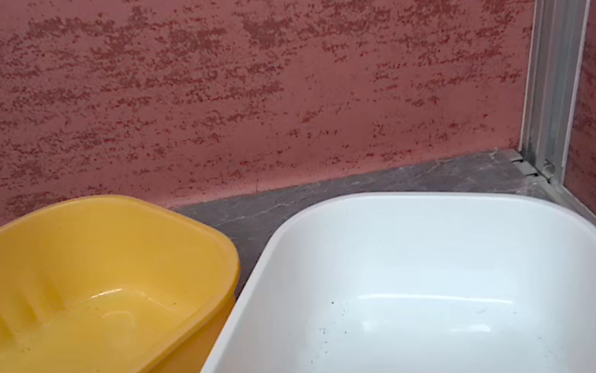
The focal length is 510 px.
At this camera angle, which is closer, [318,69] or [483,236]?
[483,236]

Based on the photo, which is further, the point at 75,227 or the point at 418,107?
the point at 418,107

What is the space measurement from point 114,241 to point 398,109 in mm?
269

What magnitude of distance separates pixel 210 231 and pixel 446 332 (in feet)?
0.454

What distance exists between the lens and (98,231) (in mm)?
338

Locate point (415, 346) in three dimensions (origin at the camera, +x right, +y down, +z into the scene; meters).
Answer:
(0.065, 0.082, 0.267)

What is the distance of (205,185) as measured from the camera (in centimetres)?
49.1

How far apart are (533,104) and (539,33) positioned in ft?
0.195

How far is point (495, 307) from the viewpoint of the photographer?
0.914ft

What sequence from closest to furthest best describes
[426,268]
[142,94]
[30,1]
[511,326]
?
[511,326] < [426,268] < [30,1] < [142,94]

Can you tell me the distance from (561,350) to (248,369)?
0.523ft

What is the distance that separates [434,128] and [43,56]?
325 millimetres

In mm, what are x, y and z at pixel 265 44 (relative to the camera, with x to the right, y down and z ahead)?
(-22, -103, 443)

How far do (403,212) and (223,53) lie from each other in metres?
0.225

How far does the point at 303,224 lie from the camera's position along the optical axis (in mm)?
278

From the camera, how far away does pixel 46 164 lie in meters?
0.467

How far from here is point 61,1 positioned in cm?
41.8

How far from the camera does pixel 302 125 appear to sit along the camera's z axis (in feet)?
1.561

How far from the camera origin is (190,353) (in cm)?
22.2

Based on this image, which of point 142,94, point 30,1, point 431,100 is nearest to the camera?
point 30,1

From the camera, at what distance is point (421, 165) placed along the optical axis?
45.2 centimetres

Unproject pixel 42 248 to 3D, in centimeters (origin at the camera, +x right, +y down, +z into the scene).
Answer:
(-15.2, 3.8, 33.1)
